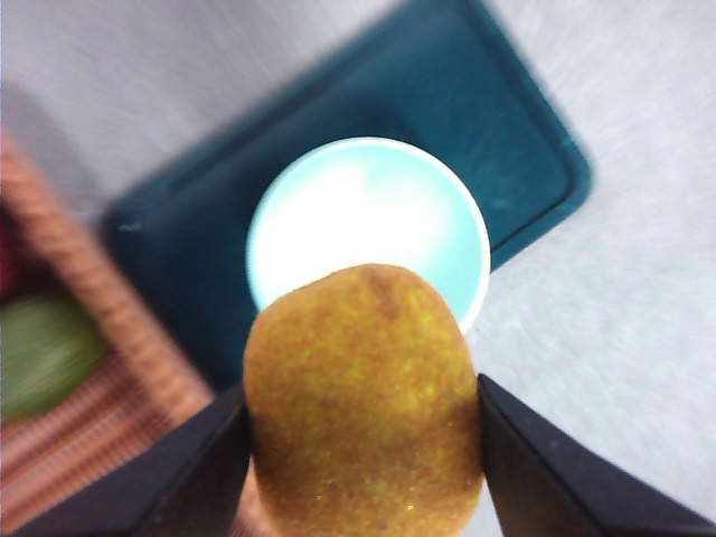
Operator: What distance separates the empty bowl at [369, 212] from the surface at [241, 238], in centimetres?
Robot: 7.7
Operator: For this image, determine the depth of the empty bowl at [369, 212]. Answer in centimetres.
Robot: 30.1
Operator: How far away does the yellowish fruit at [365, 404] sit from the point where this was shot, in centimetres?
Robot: 9.8
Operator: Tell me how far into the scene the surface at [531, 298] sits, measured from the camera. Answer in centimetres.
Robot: 32.0
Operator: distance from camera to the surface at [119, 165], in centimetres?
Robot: 29.4
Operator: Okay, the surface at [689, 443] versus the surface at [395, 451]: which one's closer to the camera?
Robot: surface at [395, 451]
